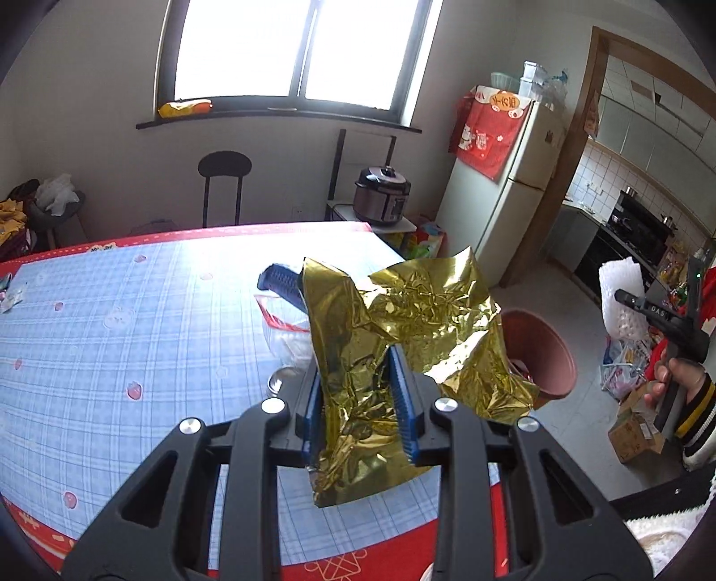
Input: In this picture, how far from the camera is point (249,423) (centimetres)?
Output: The depth is 6.6 cm.
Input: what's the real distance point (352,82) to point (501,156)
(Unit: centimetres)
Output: I get 96.5 cm.
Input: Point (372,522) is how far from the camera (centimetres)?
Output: Depth: 21.7 cm.
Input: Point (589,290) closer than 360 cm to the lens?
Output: Yes.
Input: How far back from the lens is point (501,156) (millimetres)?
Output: Estimated at 1294 mm.
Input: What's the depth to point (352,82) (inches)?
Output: That's 50.4 in.
